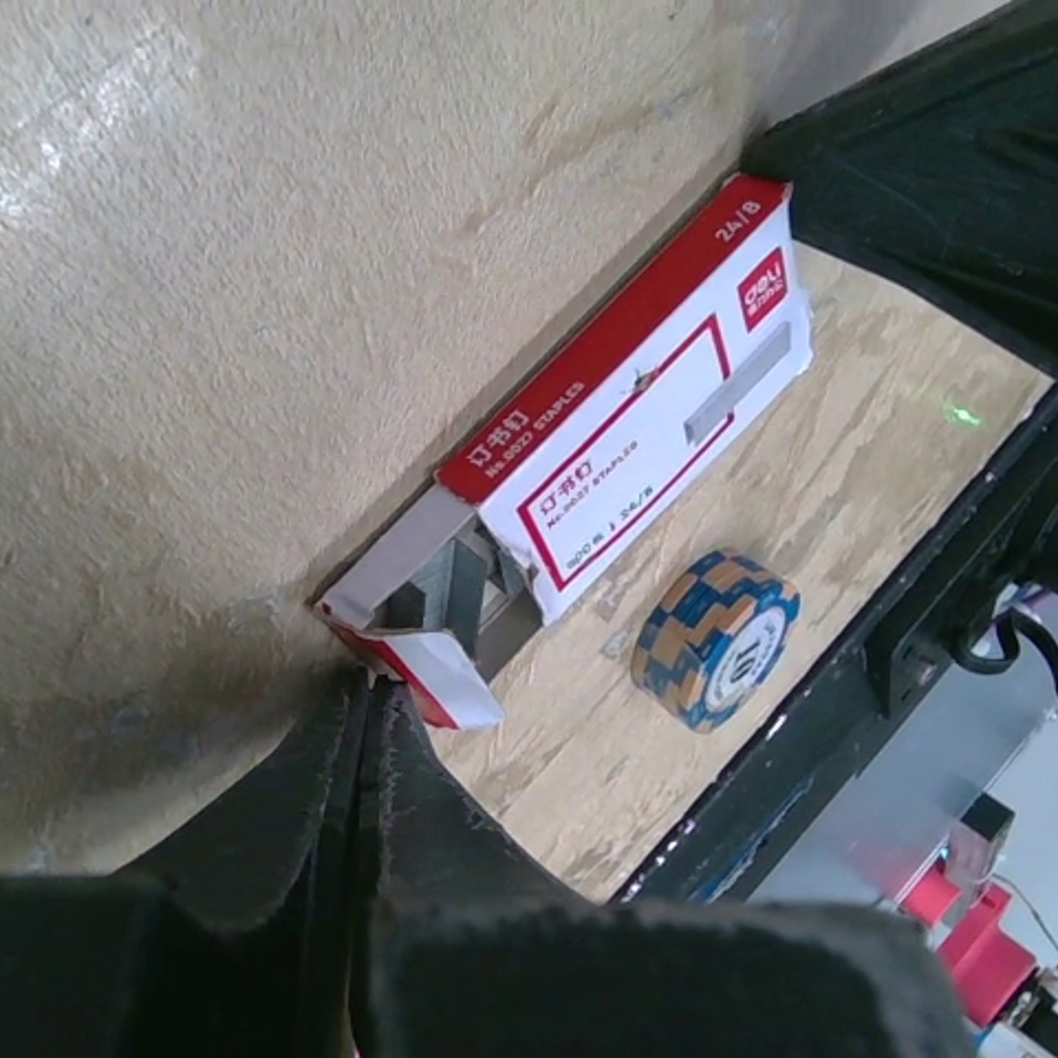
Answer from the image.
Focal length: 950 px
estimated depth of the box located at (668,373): 5.6 inches
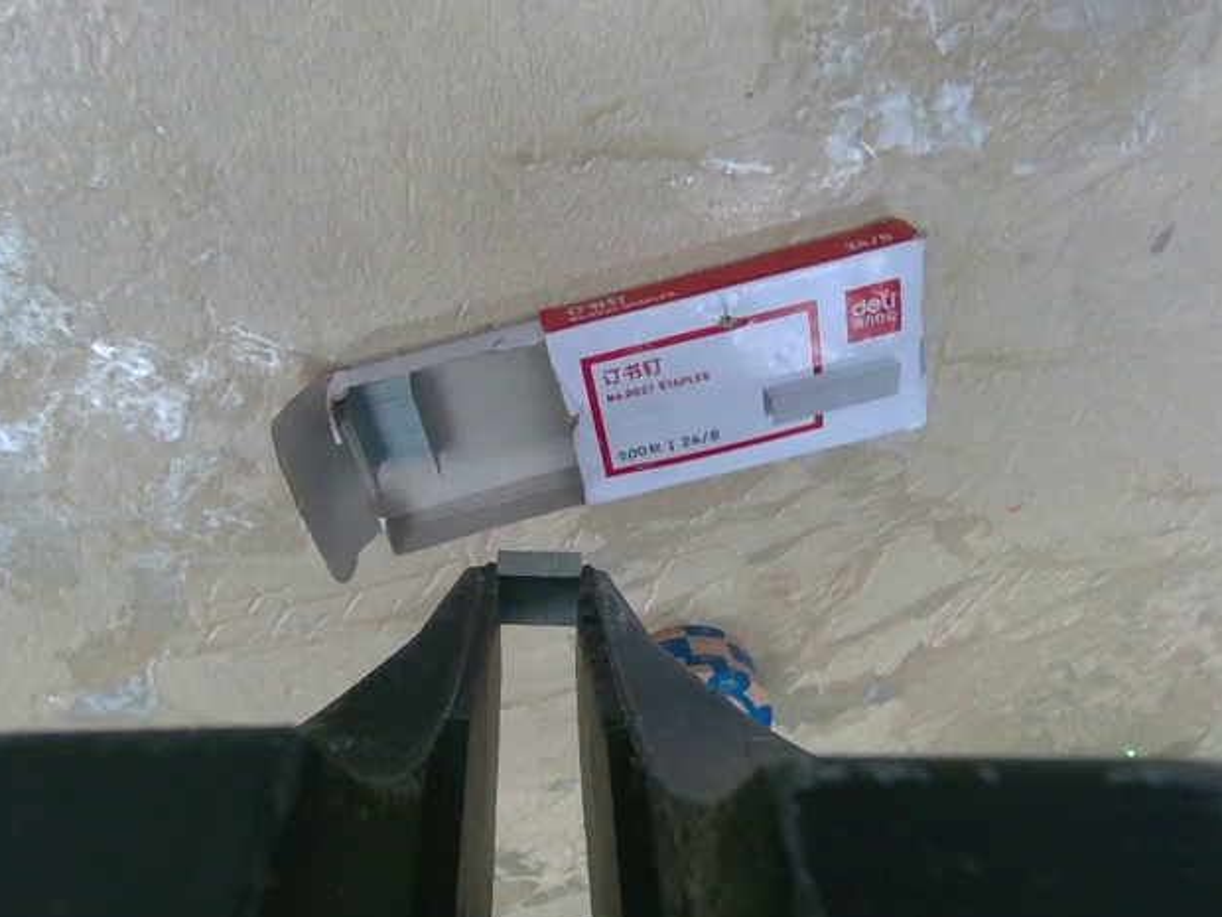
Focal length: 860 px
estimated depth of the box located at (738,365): 6.1 inches
